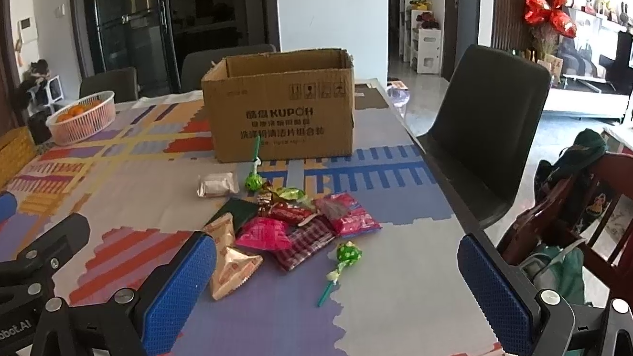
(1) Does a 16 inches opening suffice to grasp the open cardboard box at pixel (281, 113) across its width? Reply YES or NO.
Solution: YES.
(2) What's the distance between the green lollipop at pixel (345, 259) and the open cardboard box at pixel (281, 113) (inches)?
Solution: Around 9.5 inches.
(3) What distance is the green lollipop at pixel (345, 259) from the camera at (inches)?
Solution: Around 11.1 inches.
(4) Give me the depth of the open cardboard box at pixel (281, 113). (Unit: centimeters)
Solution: Around 43.5 centimeters.
